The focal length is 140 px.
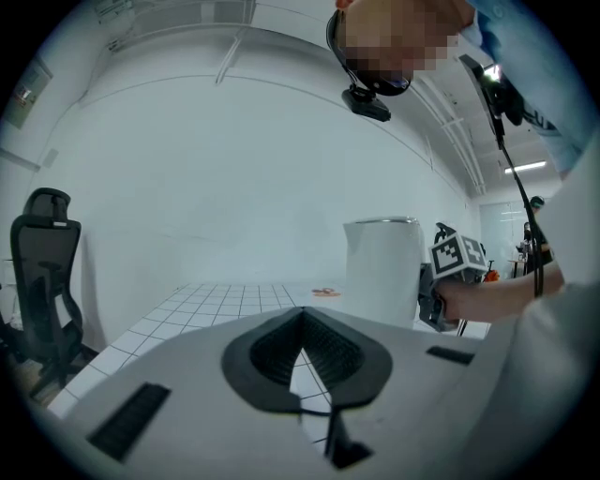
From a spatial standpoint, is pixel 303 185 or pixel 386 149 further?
pixel 386 149

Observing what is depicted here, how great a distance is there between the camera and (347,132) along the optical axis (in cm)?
89.1

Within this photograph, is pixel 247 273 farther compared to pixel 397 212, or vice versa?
pixel 397 212

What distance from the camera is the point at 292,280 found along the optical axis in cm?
74.0

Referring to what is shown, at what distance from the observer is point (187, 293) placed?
42.2cm

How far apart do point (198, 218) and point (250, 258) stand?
12.55 inches

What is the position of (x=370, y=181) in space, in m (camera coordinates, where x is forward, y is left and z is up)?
(0.952, -0.521, 0.437)

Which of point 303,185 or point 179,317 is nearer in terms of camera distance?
point 179,317

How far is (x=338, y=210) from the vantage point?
33.38 inches

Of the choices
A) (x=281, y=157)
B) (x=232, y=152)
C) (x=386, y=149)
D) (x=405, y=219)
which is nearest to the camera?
(x=405, y=219)

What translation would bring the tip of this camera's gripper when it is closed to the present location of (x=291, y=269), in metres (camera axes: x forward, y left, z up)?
(0.632, 0.062, -0.107)

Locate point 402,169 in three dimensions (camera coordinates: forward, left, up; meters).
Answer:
(1.124, -0.993, 0.691)

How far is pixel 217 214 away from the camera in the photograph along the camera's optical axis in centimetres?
61.3

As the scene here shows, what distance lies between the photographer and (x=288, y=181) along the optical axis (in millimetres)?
736

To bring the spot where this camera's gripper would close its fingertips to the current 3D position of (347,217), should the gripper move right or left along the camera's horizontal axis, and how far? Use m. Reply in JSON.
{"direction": "right", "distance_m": 0.287}

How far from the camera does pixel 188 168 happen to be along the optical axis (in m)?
0.552

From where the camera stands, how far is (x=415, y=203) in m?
1.191

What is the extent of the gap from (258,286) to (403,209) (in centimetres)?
131.5

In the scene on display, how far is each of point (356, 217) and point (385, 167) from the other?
1.975 ft

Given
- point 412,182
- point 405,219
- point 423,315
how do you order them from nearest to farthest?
point 405,219, point 423,315, point 412,182

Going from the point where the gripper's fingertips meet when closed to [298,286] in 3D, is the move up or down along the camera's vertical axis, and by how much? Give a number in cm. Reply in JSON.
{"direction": "down", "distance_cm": 18.0}

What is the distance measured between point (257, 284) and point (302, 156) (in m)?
0.760

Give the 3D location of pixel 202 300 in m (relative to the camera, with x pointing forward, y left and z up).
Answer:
(0.398, 0.335, -0.206)

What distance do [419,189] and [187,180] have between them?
6.548 ft

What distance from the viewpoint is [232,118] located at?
24.23 inches

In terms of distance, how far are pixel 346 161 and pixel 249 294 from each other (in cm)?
98.2

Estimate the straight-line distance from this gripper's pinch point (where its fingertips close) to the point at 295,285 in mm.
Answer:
614
